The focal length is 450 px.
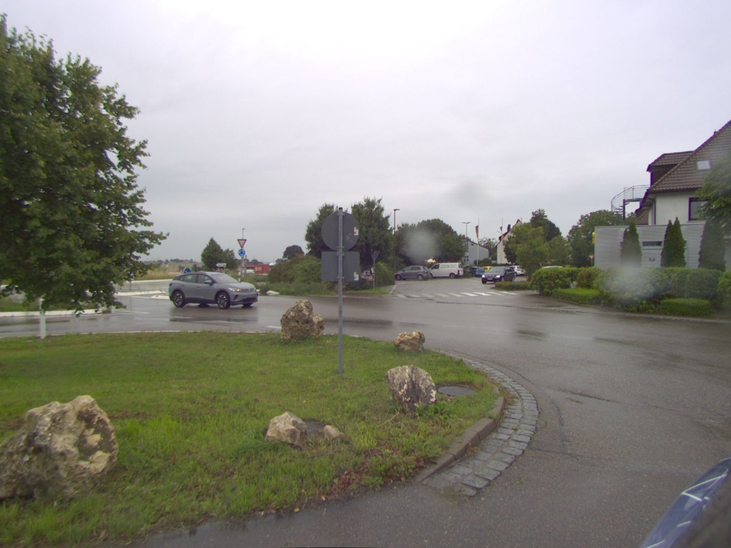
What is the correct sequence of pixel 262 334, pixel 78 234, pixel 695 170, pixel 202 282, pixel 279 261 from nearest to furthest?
pixel 78 234 < pixel 262 334 < pixel 202 282 < pixel 695 170 < pixel 279 261

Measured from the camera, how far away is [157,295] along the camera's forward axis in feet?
82.2

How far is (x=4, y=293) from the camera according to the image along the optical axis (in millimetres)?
7035

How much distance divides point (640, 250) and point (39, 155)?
30.0 m

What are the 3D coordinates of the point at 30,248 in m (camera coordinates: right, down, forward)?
(-5.33, -0.39, 6.83)

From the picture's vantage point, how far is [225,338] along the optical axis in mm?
11089

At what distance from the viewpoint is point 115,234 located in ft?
24.9

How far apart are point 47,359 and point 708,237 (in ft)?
103

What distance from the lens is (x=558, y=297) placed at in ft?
75.9

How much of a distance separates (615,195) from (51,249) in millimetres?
41807

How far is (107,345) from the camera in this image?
34.7 feet

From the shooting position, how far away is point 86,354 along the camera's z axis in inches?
350

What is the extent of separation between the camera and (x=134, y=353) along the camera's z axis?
8.89 metres

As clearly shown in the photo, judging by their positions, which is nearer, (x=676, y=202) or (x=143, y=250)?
(x=143, y=250)

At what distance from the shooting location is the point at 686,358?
8506 millimetres

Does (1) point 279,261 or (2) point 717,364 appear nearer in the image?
(2) point 717,364

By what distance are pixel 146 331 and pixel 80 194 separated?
5584mm

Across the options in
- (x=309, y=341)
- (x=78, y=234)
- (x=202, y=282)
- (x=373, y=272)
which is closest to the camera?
(x=78, y=234)

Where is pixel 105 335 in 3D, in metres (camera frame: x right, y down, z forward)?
(-7.09, 1.62, 11.91)

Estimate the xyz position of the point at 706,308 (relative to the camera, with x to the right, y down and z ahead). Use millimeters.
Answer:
(11805, 1153, 16731)

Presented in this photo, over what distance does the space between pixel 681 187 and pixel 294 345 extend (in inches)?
1323

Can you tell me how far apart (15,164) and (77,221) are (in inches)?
66.2

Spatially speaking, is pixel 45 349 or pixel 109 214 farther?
pixel 45 349
